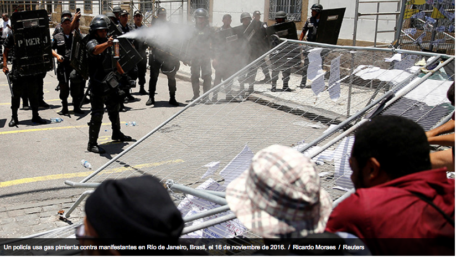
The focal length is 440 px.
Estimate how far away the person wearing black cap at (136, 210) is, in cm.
121.9
